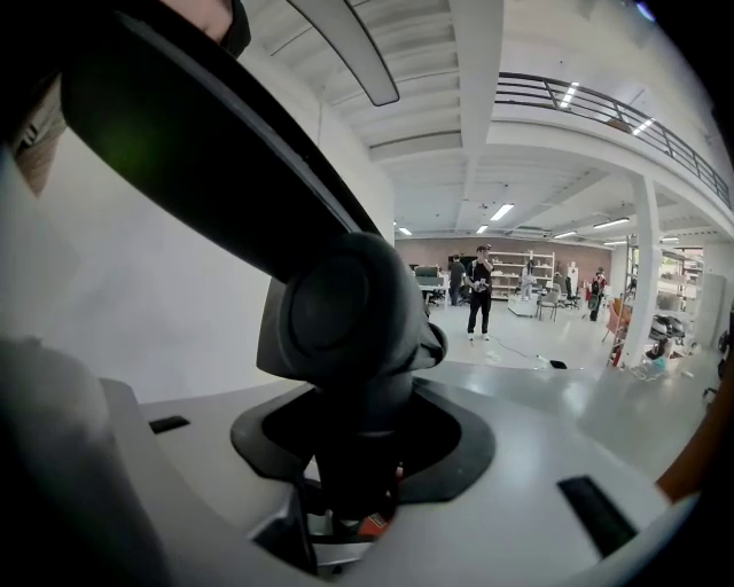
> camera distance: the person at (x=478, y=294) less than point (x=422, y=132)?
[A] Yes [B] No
[B]
